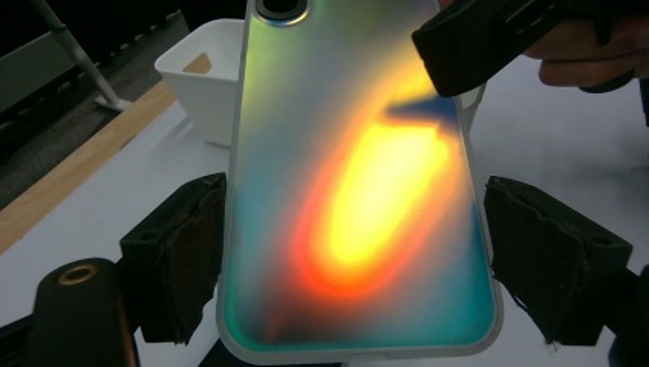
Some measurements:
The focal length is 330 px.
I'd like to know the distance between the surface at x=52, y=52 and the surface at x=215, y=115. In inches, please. 62.2
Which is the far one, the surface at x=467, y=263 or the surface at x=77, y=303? surface at x=467, y=263
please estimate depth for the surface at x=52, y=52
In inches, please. 54.7
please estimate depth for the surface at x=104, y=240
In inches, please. 11.7
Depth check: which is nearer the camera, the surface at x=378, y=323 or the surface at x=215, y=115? surface at x=378, y=323
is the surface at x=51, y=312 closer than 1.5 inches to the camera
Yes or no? No
